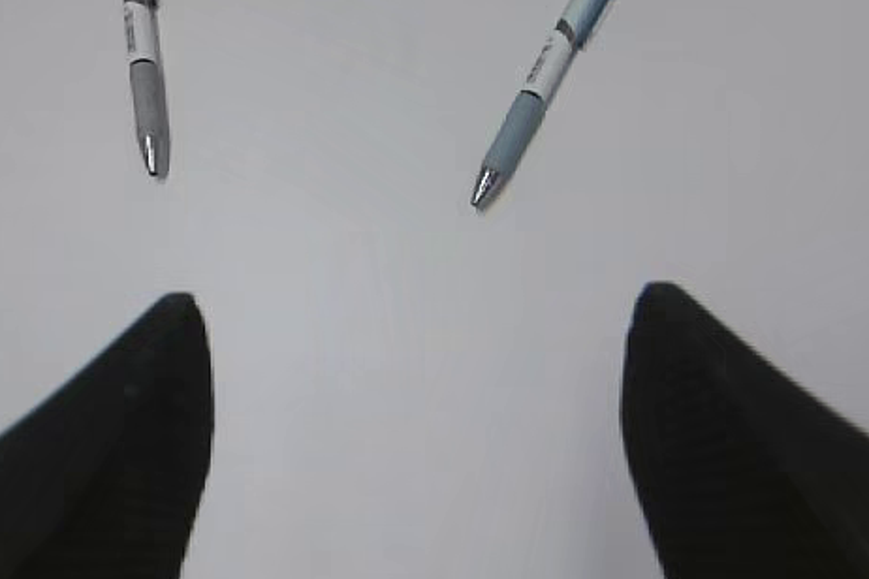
The left/right gap between the gripper fingers and the blue pen measures 2 in to the right.
The axial distance from the jaws to the blue pen is 10 in.
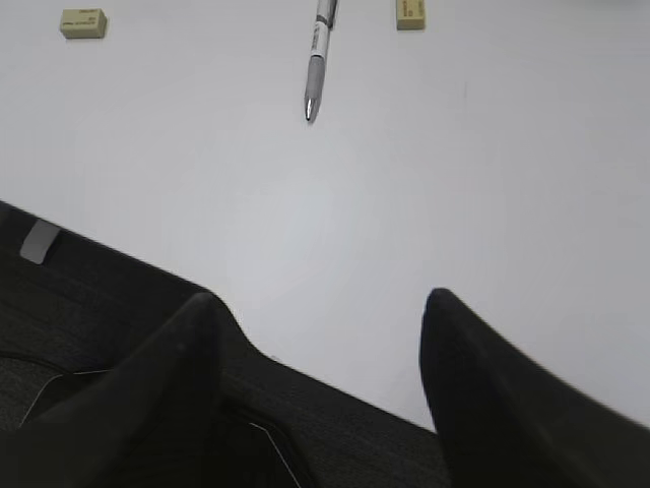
The axial distance from the jaws to the pen at 320,62 is 12 in.
